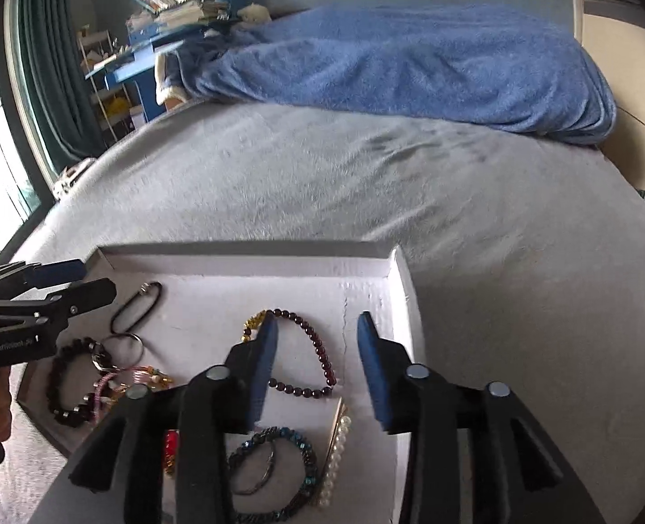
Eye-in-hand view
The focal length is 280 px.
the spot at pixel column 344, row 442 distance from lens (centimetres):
12.5
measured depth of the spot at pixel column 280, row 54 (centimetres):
59.5
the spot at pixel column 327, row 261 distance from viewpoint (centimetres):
19.6
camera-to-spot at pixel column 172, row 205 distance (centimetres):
31.1
